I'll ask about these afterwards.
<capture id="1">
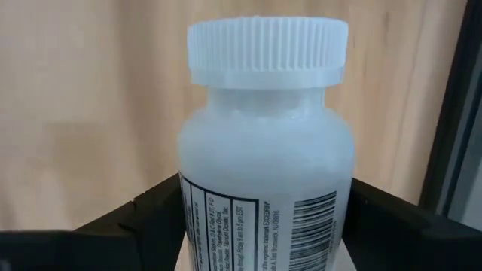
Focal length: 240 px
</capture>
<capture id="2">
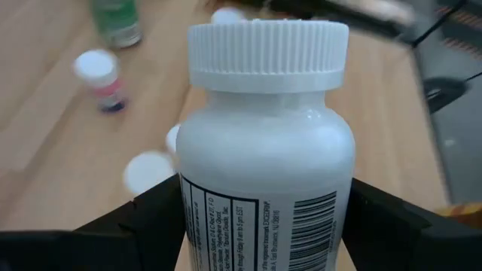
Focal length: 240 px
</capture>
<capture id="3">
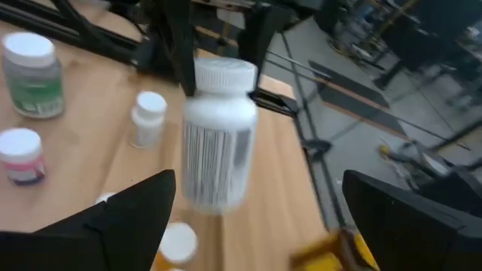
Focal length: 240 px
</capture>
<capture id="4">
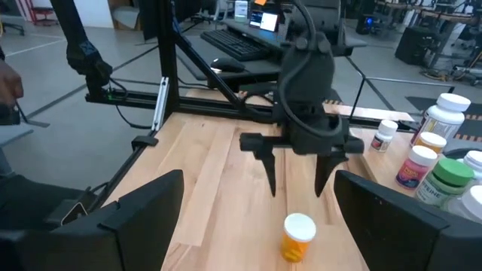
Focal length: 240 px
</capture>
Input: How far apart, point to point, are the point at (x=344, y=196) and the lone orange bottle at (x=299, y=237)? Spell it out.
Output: twenty-seven centimetres
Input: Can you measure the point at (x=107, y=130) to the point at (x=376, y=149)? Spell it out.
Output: two hundred nine centimetres
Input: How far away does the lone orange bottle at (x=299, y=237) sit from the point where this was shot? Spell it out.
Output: thirty-four centimetres
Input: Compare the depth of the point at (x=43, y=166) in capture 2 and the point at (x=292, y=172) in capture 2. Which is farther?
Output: the point at (x=43, y=166) in capture 2
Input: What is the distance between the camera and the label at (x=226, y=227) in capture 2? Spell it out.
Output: seven centimetres
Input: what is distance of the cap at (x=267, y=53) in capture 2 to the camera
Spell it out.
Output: six centimetres
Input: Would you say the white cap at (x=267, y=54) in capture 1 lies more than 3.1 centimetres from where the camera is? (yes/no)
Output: yes
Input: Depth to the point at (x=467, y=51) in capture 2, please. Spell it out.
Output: two hundred fourteen centimetres
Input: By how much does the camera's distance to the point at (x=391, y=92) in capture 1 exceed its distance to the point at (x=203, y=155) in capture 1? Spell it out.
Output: fourteen centimetres
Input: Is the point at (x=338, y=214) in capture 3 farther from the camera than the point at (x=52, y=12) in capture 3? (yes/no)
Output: yes
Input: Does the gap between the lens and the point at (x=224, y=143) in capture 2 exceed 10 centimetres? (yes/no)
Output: no
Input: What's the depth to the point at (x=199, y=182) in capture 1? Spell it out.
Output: seven centimetres
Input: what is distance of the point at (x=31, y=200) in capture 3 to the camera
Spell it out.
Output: thirty-one centimetres
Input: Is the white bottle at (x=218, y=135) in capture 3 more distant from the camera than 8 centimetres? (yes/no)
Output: yes
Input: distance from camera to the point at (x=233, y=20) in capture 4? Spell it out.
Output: one hundred thirty-one centimetres
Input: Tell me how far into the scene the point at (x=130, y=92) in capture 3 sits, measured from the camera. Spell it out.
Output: forty-nine centimetres
